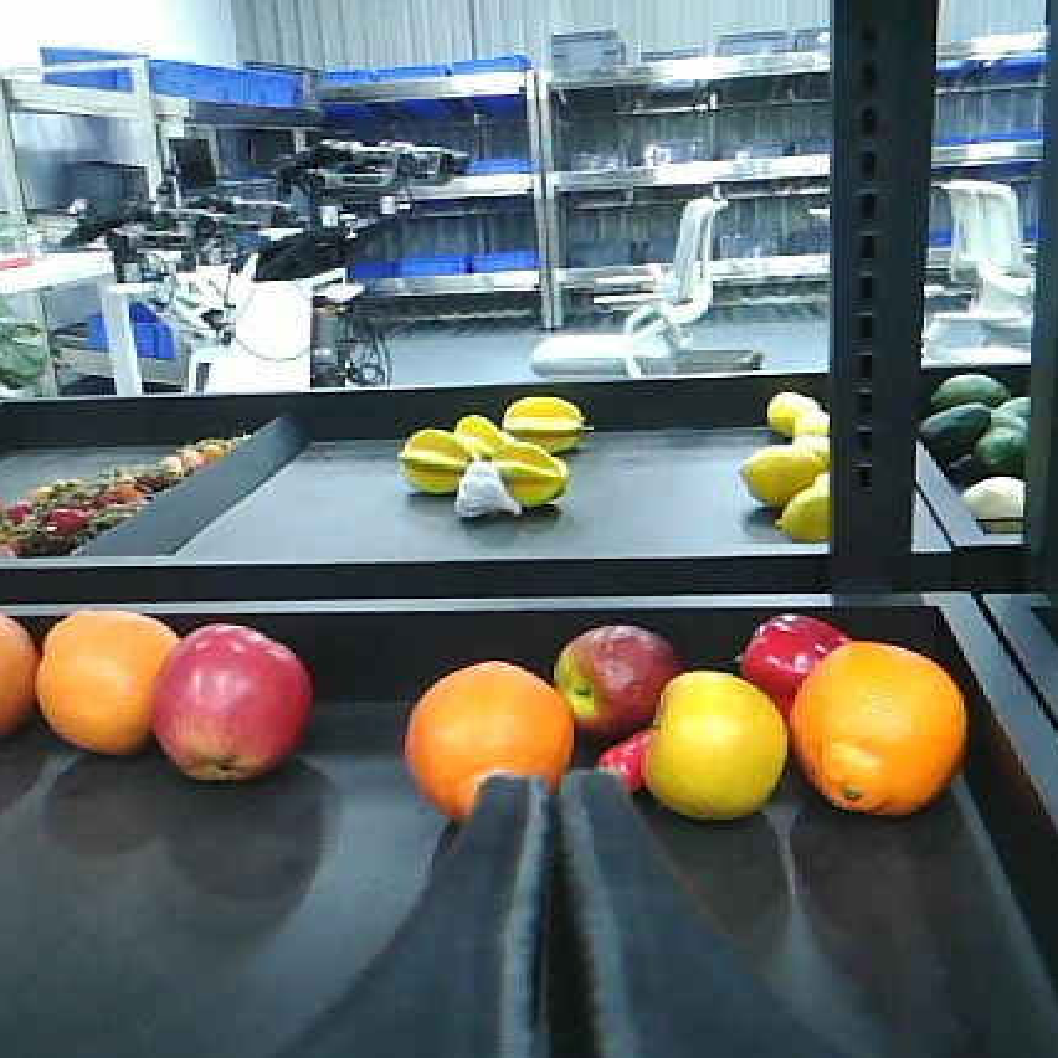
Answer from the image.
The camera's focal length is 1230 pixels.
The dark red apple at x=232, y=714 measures 92 millimeters across.
